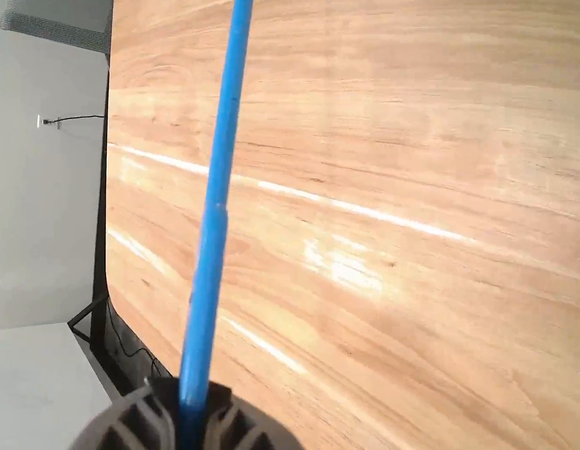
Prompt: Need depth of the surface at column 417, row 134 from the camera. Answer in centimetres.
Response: Roughly 32.9 cm

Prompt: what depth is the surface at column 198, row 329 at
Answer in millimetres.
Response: Roughly 112 mm

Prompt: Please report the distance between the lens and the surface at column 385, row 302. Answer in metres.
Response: Roughly 0.345 m

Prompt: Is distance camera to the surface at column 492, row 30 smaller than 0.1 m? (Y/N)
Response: N

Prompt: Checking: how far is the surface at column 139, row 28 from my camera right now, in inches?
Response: Roughly 26.3 in

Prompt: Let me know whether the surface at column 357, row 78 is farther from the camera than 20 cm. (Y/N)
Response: Y

